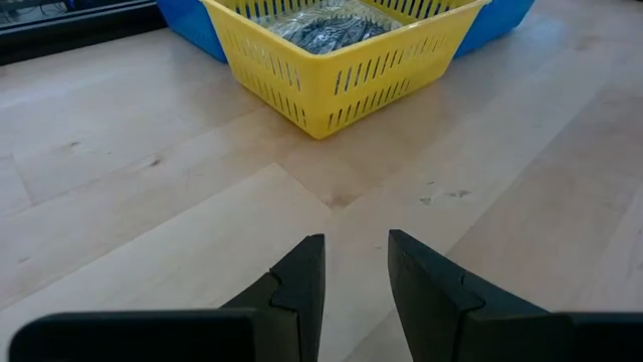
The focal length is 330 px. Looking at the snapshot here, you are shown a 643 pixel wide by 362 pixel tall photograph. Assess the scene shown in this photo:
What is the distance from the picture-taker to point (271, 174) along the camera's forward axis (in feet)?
0.573

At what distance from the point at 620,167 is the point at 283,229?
0.202 metres

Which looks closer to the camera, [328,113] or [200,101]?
[328,113]

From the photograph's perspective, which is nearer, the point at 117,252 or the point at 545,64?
the point at 117,252

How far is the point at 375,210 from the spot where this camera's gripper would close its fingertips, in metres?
0.054

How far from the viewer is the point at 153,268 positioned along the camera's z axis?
5.26 inches

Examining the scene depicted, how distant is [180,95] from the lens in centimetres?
22.3

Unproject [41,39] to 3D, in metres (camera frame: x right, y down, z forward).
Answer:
(-0.218, -0.112, 0.249)

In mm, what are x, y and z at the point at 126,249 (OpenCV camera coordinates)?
(-85, 28, 139)

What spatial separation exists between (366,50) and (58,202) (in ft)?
0.549

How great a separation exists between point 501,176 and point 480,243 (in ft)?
0.173

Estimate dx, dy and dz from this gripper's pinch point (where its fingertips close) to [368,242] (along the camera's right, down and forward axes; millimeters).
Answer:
(10, 7, 38)

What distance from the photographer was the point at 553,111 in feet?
0.761

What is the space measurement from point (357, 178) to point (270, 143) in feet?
0.184

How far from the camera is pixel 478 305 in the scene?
0.198 feet

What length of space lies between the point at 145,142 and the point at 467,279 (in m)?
0.185

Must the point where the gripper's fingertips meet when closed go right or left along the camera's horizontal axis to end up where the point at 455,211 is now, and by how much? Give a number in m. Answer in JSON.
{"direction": "right", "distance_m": 0.056}

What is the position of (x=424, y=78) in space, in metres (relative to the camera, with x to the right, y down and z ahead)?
(0.072, -0.075, 0.232)

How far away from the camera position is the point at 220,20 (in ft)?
0.635

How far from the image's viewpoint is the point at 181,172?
173mm

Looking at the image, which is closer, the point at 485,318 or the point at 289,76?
the point at 485,318

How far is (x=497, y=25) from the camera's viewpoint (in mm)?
284

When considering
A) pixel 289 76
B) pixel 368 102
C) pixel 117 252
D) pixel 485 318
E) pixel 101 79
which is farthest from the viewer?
pixel 101 79

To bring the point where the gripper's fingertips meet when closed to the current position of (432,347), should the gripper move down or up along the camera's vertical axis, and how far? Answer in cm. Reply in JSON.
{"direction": "down", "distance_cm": 1.8}

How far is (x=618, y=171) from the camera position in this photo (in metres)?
0.190

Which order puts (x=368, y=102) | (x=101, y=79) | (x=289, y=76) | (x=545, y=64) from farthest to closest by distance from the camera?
(x=545, y=64) → (x=101, y=79) → (x=368, y=102) → (x=289, y=76)

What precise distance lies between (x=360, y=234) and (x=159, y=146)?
0.125 metres
